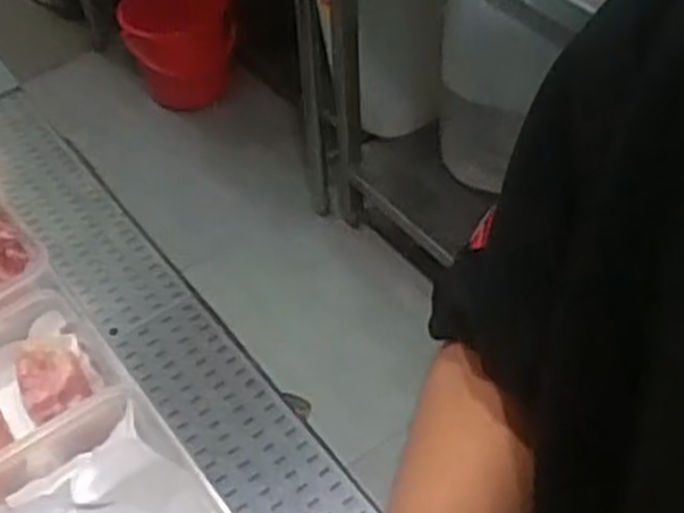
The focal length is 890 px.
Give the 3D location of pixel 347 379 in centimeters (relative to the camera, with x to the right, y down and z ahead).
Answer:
(0.9, 22.0, 161.5)

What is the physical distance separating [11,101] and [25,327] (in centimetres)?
162.2

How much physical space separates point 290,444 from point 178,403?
22.6 centimetres

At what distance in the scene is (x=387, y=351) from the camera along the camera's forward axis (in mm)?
1600

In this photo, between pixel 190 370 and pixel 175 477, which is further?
pixel 190 370

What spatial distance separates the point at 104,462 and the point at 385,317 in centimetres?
95.3

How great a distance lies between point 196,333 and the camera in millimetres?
1784

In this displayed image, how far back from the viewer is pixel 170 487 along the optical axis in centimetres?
64.8

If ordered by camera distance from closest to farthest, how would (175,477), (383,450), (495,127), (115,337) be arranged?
(175,477), (495,127), (383,450), (115,337)

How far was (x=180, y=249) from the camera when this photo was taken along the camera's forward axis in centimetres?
184.4

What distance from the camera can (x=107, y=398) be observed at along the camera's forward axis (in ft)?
2.201

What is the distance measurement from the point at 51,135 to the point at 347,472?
112.6 centimetres

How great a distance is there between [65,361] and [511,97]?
2.912 feet

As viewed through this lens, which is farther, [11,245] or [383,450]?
[383,450]

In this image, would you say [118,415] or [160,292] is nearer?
[118,415]

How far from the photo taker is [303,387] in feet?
5.337

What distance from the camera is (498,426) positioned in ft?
1.323

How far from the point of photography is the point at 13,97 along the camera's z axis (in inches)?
88.12

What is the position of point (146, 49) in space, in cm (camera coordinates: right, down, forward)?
(-48.2, -51.2, 216.1)

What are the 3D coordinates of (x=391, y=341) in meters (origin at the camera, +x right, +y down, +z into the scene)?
(0.087, 0.149, 1.594)

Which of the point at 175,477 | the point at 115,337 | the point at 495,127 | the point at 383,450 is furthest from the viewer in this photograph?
the point at 115,337

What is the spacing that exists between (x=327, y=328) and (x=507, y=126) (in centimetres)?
47.8

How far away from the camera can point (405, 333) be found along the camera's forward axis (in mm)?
1587
